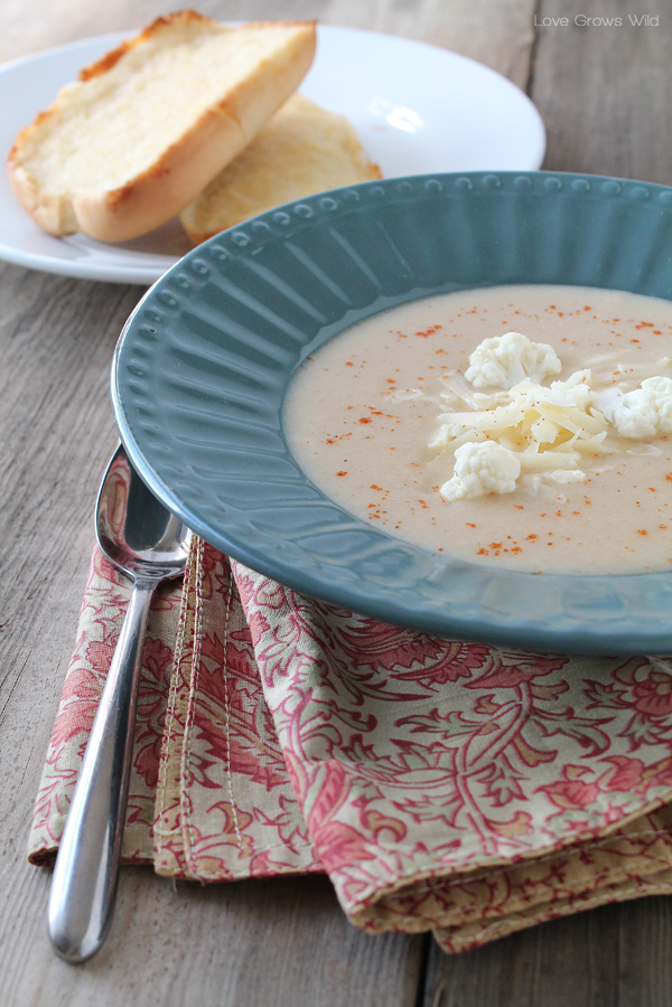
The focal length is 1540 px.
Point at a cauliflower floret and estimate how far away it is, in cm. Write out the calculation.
Location: (511, 361)
Edge pixels: (468, 367), (557, 356)
Size in pixels = √((557 − 468)² + (367 − 356)²) = 90 px
Real size ≈ 2.6 cm
Distance = focal length × real size ÷ size in pixels = 1540 × 2.6 ÷ 90 = 44.5 cm
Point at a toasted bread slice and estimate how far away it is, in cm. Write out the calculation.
Location: (155, 122)
Edge pixels: (25, 207), (309, 21)
Size in pixels = √((309 − 25)² + (207 − 21)²) = 339 px
Real size ≈ 13.8 cm
Distance = focal length × real size ÷ size in pixels = 1540 × 13.8 ÷ 339 = 62.7 cm
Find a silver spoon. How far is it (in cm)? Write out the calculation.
Location: (115, 715)
Edge pixels: (75, 961), (120, 446)
Size in pixels = √((120 − 75)² + (961 − 446)²) = 517 px
Real size ≈ 12.6 cm
Distance = focal length × real size ÷ size in pixels = 1540 × 12.6 ÷ 517 = 37.5 cm
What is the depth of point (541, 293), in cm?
50.6
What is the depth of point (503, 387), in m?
0.450
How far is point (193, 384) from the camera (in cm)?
43.4
